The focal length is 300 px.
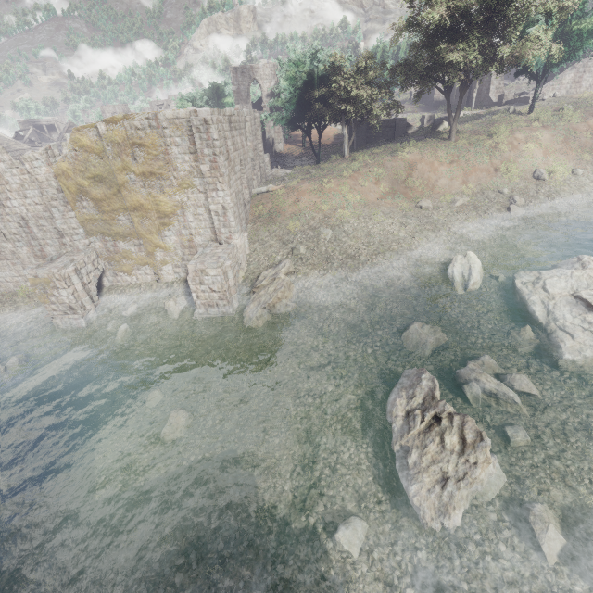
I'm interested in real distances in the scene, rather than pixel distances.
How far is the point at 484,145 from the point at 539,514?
2777 centimetres

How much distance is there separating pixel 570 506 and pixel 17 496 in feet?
58.7

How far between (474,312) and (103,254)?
22.2 meters

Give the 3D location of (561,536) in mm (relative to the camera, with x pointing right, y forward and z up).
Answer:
(6526, 7289, -5888)

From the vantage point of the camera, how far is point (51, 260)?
17984 mm

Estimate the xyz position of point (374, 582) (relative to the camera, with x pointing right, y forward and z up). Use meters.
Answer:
(1.90, 7.20, -6.94)

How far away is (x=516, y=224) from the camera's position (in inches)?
826

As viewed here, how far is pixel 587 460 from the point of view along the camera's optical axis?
891 cm

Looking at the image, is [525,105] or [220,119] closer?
[220,119]

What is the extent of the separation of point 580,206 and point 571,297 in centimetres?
1399

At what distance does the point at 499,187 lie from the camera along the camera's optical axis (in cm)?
2400

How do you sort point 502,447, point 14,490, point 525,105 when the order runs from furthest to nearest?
point 525,105
point 14,490
point 502,447

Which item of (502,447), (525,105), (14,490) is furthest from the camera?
(525,105)

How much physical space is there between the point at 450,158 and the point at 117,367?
2907 centimetres

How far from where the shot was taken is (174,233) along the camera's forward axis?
1844 centimetres

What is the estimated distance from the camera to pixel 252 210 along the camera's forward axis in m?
23.2

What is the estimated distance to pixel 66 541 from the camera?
30.7 feet

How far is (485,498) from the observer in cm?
838

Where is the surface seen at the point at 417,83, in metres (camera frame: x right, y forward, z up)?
(10.69, 26.22, 18.80)

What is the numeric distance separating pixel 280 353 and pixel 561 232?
68.4 feet

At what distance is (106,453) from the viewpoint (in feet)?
38.3

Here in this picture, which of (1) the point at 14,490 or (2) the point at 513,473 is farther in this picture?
(1) the point at 14,490
